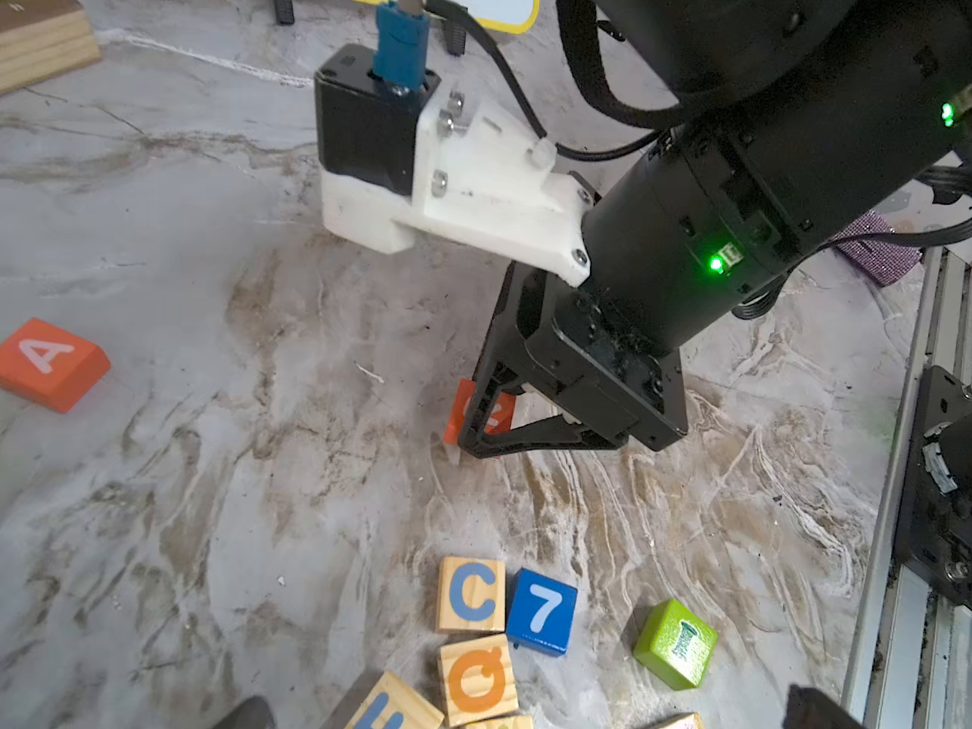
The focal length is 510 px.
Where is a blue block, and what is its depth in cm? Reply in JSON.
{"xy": [541, 606], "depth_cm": 23.9}
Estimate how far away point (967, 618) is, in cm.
33.7
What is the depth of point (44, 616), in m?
0.193
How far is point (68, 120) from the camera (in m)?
0.296
